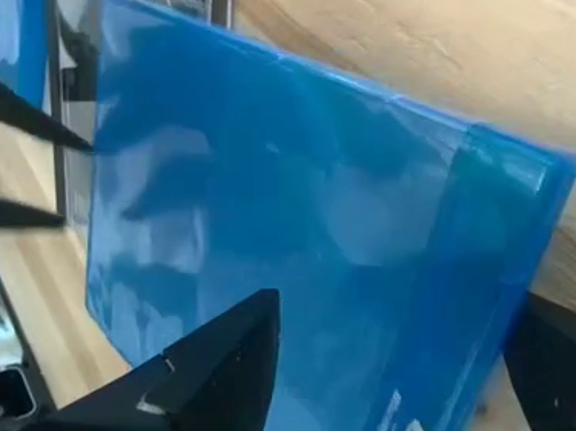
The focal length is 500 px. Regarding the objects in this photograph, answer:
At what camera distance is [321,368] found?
4.34 inches

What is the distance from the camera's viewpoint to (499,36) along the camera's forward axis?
0.295ft

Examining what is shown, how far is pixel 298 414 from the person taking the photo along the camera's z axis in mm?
117

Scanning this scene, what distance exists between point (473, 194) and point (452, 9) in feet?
0.131

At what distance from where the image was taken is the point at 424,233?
88 mm

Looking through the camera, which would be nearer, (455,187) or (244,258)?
(455,187)

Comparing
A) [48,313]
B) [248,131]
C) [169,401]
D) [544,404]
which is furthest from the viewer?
[48,313]

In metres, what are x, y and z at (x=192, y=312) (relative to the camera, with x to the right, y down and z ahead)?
(-0.026, 0.027, 0.146)

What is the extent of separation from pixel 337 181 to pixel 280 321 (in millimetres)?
33

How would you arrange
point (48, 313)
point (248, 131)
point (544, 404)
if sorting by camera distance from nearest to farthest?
1. point (544, 404)
2. point (248, 131)
3. point (48, 313)

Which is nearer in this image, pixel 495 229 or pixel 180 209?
pixel 495 229

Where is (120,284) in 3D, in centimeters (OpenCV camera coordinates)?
(-5.5, 2.3, 17.6)

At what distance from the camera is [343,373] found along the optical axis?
0.347ft

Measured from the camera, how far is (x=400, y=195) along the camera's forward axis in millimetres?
91

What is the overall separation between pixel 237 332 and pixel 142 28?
100 millimetres

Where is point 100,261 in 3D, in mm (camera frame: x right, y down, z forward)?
(-65, 16, 186)

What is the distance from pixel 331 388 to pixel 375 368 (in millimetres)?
14

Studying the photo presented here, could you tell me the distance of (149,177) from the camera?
15.5 centimetres

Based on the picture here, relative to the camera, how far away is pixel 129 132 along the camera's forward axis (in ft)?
0.523

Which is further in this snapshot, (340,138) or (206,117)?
(206,117)

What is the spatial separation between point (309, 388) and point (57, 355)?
0.775 feet

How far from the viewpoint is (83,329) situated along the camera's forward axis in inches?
10.49

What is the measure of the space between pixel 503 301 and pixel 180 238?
0.094 meters
